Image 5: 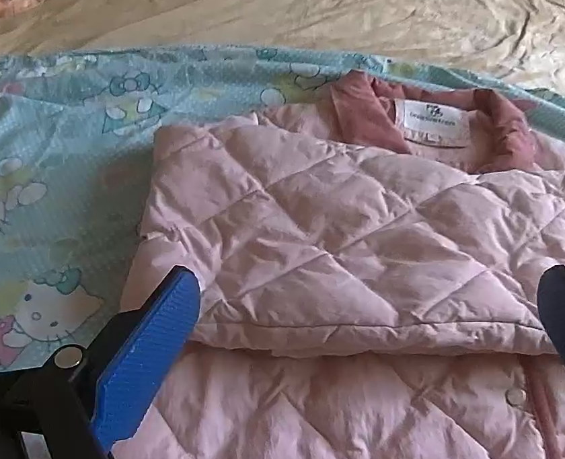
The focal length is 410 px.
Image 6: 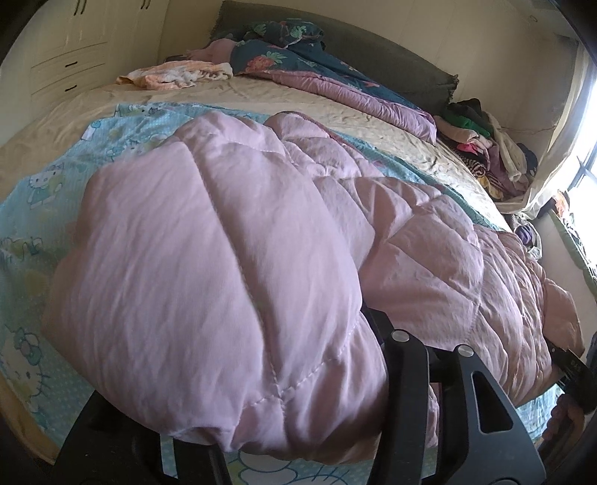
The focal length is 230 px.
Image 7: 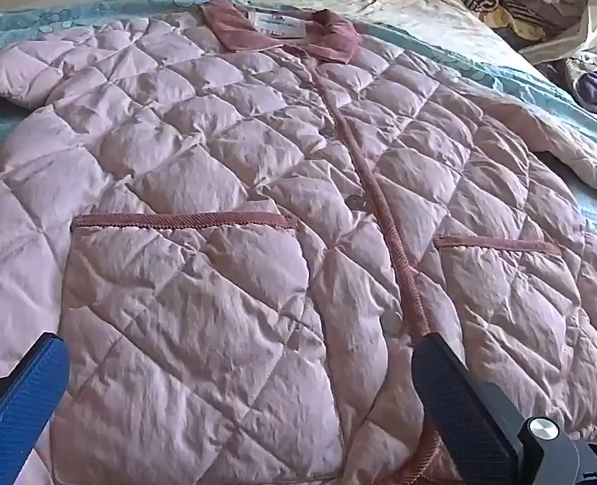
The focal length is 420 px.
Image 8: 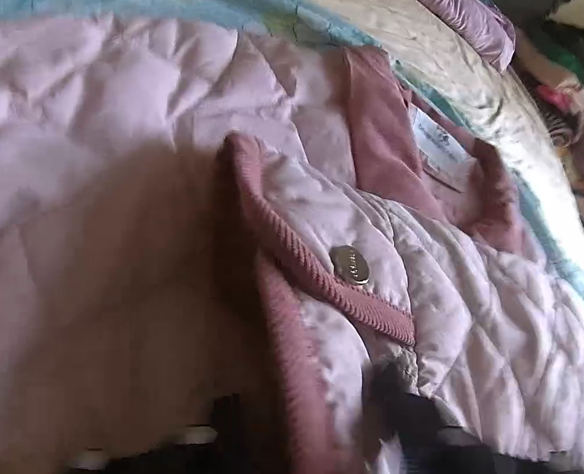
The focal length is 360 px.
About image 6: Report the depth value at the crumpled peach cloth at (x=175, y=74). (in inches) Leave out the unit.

24.6

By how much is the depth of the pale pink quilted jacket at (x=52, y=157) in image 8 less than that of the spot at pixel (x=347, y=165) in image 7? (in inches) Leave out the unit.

8.9

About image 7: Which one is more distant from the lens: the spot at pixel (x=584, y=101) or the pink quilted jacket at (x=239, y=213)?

spot at pixel (x=584, y=101)

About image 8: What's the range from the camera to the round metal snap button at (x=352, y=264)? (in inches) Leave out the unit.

4.4

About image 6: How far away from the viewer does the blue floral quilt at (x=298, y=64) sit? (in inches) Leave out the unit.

36.3

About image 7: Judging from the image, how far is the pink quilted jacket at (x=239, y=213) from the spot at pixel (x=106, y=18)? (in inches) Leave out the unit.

19.6

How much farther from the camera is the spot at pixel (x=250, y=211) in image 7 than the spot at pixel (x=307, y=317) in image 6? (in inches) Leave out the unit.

8.1

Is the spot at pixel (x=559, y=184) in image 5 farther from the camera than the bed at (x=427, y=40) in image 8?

No.

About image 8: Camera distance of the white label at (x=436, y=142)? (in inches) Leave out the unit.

12.1

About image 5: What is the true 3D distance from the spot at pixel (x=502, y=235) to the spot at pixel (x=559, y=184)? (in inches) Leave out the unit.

5.4

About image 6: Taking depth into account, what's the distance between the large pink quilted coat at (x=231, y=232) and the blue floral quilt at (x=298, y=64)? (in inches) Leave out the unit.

48.1

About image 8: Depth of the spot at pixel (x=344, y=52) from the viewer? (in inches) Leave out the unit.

9.7

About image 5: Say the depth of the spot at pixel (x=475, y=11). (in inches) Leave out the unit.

27.8

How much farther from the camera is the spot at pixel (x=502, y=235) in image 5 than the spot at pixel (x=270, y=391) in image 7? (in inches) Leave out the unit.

3.1

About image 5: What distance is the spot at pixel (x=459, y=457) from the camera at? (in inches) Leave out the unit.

8.4

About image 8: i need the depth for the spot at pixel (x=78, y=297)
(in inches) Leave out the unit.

3.8

